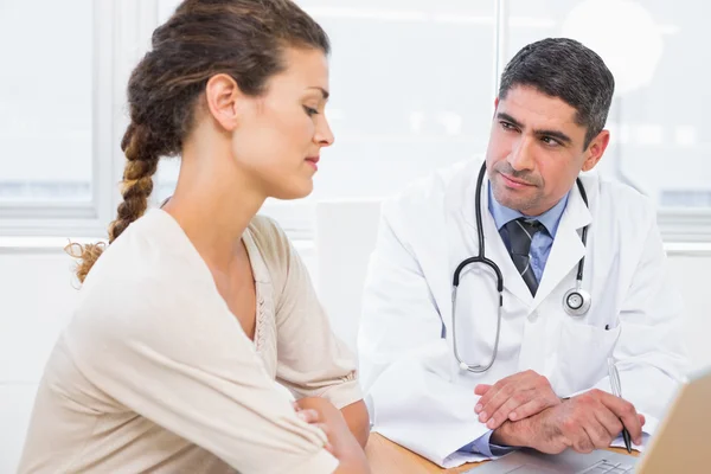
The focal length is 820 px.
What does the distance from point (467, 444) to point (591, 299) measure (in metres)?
0.56

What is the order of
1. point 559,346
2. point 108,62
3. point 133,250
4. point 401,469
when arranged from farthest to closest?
point 108,62, point 559,346, point 401,469, point 133,250

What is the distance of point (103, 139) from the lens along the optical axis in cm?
258

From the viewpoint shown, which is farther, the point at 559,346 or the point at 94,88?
the point at 94,88

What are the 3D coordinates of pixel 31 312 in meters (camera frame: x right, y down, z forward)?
(-0.93, 0.22, 2.36)

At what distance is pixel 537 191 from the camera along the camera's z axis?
1.67 m

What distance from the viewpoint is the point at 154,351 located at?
0.88 meters

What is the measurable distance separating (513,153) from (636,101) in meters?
1.35

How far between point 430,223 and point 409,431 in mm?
540

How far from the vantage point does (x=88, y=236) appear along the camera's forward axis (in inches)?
104

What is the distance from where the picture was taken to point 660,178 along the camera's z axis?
9.41 ft

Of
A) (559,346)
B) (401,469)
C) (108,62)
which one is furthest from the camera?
(108,62)

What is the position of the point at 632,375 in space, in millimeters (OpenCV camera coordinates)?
(518, 259, 1540)

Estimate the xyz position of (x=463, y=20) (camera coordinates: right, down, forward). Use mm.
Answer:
(358, -714, 2717)

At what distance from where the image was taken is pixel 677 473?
28.6 inches

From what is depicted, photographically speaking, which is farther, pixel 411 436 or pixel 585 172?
pixel 585 172

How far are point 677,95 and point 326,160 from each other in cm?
123

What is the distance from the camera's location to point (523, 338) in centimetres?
163

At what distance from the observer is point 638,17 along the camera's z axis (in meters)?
2.75

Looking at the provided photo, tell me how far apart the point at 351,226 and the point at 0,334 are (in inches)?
45.7

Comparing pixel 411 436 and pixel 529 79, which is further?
pixel 529 79

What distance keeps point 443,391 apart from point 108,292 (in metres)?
0.69

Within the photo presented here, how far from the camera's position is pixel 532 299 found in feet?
5.37
